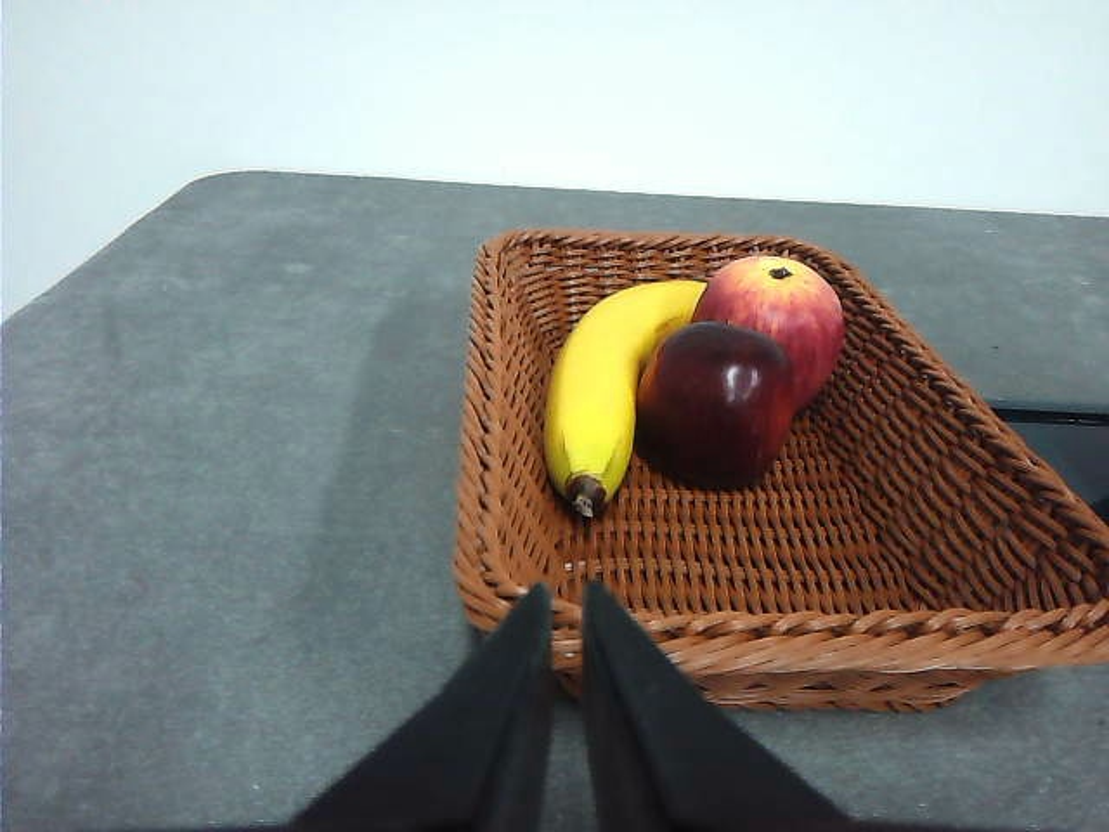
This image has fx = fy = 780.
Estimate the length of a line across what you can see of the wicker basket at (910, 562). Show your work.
Physical span: about 19.4 cm
Edges: (461, 462), (1060, 481)
Span in the image = sqrt((1060 - 461)^2 + (481 - 462)^2) = 599 px
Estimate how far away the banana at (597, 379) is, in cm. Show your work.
Physical span: about 3.8 cm
Edges: (556, 362), (635, 395)
Span in the image = sqrt((635 - 556)^2 + (395 - 362)^2) = 86 px
Distance from the camera = focal length * physical span / span in the image = 780 * 3.8 / 86 = 34.5 cm
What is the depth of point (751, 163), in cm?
72.3
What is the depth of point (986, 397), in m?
0.440
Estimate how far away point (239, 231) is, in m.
0.593
